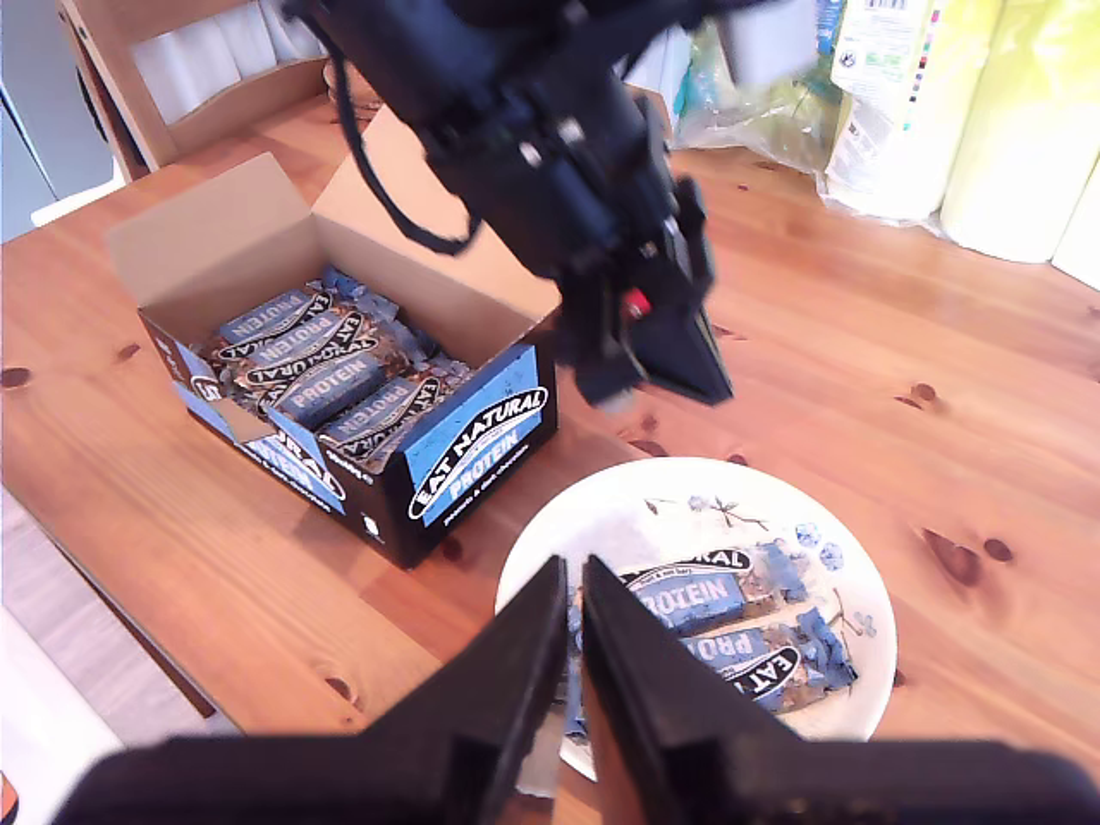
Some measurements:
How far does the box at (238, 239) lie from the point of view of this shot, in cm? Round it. About 55 cm from the camera.
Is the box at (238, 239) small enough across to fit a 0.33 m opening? yes
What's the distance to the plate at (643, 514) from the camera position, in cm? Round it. 45 cm or so.
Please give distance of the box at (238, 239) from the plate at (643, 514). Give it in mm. Around 341 mm, point to point.
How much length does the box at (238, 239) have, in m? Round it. 0.29 m or so.
